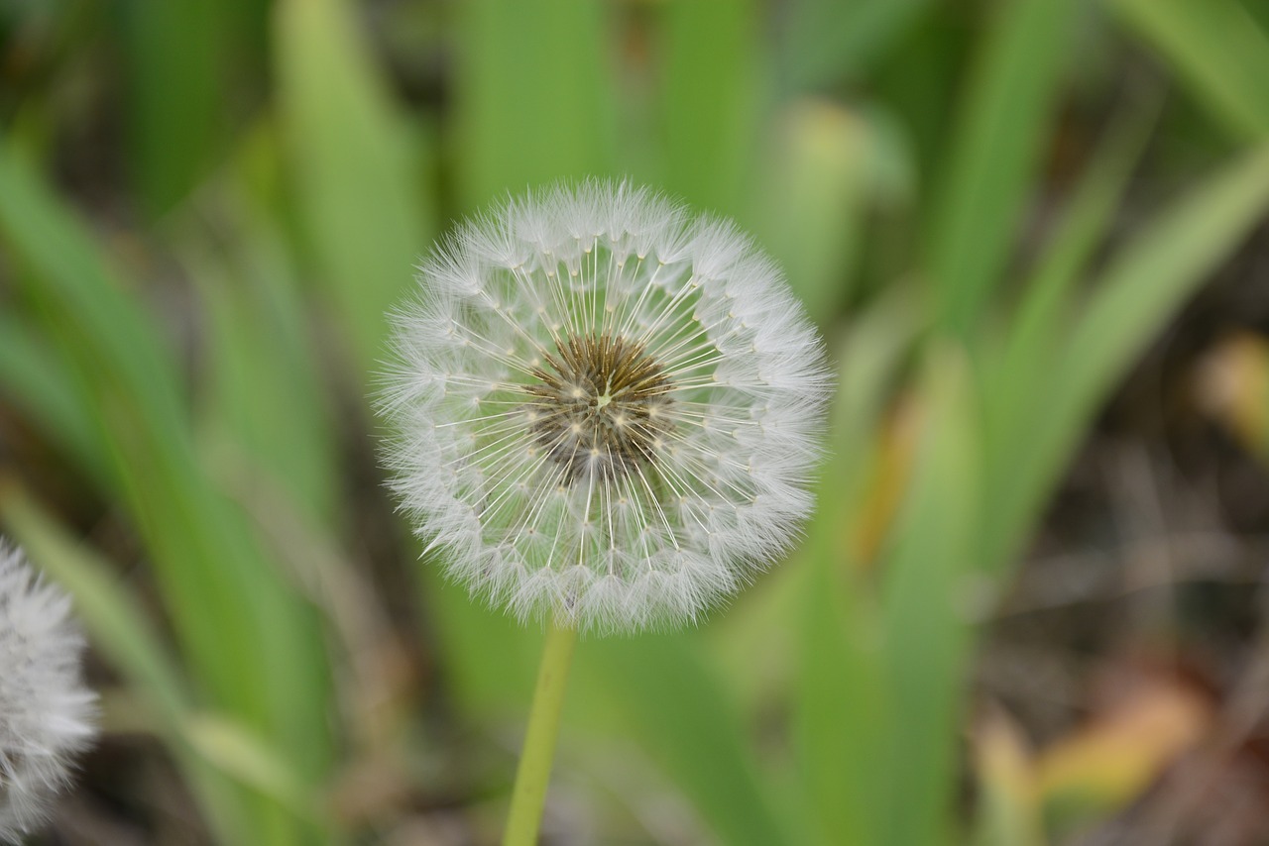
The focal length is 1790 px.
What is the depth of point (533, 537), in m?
0.176
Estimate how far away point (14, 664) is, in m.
0.180
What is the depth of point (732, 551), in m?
0.176
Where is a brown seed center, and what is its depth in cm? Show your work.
Position in the image: (601, 407)
Opposite edges: (594, 477), (607, 335)
Span in pixels = √((607 − 594)² + (477 − 335)²) = 143 px
Real span ≈ 1.4 cm
Depth = focal length × real span ÷ span in pixels = 1790 × 1.4 ÷ 143 = 17.5 cm
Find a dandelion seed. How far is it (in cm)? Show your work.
Position in the image: (606, 407)
Opposite edges: (480, 221), (724, 597)
Span in pixels = √((724 − 480)² + (597 − 221)²) = 448 px
Real span ≈ 4.6 cm
Depth = focal length × real span ÷ span in pixels = 1790 × 4.6 ÷ 448 = 18.4 cm
